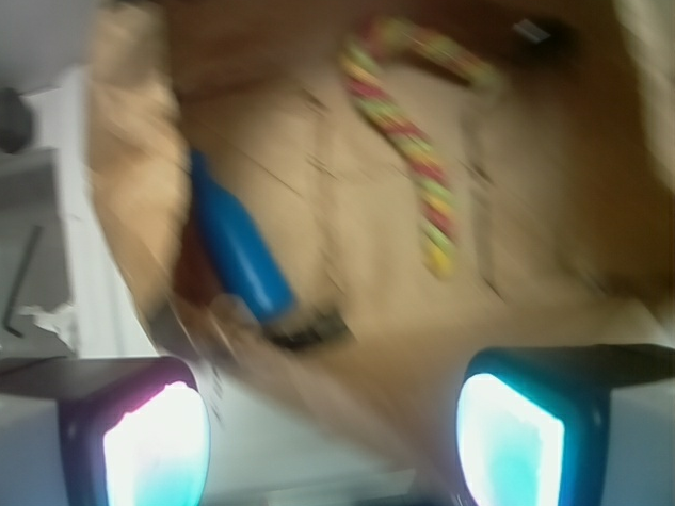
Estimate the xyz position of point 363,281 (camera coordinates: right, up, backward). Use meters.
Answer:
(0.017, -0.019, -0.234)

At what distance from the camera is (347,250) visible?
23.6 centimetres

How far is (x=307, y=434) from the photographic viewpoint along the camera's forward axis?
0.213m

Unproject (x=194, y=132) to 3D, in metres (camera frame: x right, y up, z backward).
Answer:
(-0.100, 0.085, -0.241)

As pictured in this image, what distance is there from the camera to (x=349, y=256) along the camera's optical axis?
0.772 feet

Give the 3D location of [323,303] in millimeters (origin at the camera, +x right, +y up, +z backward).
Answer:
(-9, -33, -229)

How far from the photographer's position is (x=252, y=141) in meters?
0.243

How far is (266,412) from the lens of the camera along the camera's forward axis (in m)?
0.214

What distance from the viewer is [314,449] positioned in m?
0.212

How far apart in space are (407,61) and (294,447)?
281 mm

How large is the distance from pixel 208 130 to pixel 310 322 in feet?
0.496

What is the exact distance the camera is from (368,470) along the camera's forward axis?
0.693 ft

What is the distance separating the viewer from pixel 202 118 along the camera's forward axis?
24.3 centimetres

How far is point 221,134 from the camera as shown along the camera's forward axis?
9.53 inches

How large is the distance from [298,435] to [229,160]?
18.6cm

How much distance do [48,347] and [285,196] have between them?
0.193 meters

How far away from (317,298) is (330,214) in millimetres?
57

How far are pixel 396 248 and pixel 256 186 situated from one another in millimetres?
104
